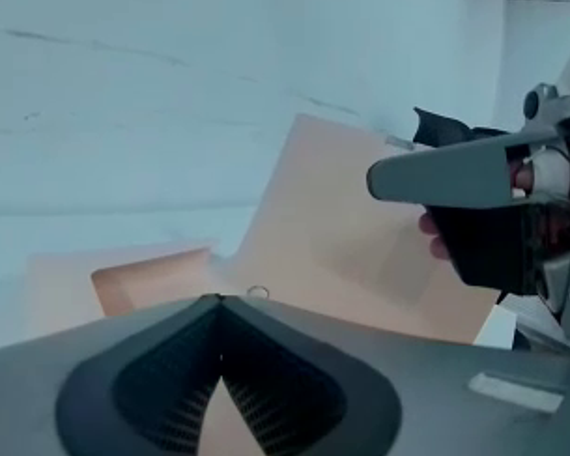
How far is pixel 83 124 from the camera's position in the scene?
1.224ft

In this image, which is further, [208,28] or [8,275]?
[208,28]

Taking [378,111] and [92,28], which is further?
[378,111]

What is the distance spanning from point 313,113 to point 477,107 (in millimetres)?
2720

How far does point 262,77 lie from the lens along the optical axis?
0.603m

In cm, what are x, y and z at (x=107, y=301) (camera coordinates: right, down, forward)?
(-19.2, 9.2, 28.1)

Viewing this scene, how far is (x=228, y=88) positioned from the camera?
55.3cm

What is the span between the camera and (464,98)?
6.961ft

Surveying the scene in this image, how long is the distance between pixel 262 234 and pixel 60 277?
0.885 ft

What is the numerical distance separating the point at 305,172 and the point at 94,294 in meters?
0.295

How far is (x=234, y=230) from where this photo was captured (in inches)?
22.78

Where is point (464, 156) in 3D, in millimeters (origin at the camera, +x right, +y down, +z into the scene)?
(88, -30, 128)

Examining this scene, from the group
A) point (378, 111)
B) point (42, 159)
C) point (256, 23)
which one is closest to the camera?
point (42, 159)

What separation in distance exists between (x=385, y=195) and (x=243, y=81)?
0.535 metres

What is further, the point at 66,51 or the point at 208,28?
the point at 208,28

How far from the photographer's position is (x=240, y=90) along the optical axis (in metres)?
0.574

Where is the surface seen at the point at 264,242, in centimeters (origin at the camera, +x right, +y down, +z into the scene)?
(-2.9, 2.1, 41.5)

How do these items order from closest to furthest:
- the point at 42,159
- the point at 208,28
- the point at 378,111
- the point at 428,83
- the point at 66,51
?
the point at 66,51, the point at 42,159, the point at 208,28, the point at 378,111, the point at 428,83

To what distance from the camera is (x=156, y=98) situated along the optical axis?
1.464 ft

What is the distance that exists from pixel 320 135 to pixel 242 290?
24.3 cm

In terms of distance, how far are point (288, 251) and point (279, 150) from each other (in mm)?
421

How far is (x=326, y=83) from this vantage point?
0.772 meters

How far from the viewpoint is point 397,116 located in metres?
1.202
